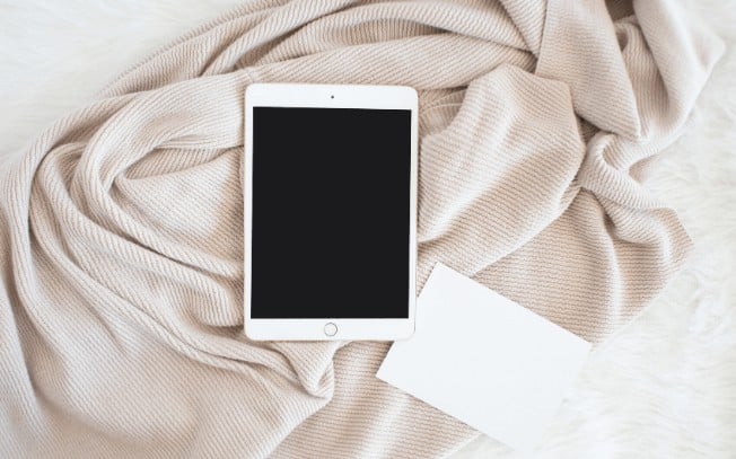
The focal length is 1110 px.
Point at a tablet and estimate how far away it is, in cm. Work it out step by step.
Location: (329, 212)
Opposite edges: (329, 338), (331, 86)
Span in the image = sqrt((331 - 329)^2 + (338 - 86)^2) = 252 px
Actual span ≈ 20.2 cm
Depth = focal length * actual span / span in the image = 1110 * 20.2 / 252 = 89.0 cm
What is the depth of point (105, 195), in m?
0.855
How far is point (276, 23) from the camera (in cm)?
89.1
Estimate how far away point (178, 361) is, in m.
0.890
